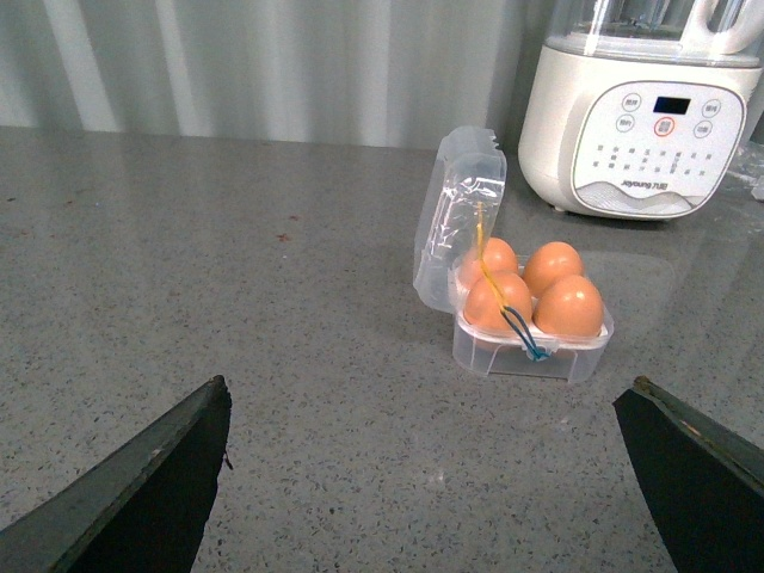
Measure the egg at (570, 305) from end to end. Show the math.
Actual size ≈ 4.0 cm
Opposite edges: (536, 305), (603, 305)
Size in pixels = 603 − 536 = 67 px
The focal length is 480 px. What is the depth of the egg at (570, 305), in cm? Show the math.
Depth = focal length × actual size ÷ size in pixels = 480 × 4.0 ÷ 67 = 28.7 cm
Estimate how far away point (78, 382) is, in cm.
28.7
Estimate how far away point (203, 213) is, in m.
0.508
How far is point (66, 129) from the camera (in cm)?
75.2
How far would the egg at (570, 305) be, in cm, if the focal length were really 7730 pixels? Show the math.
Depth = focal length × actual size ÷ size in pixels = 7730 × 4.0 ÷ 67 = 461.5 cm
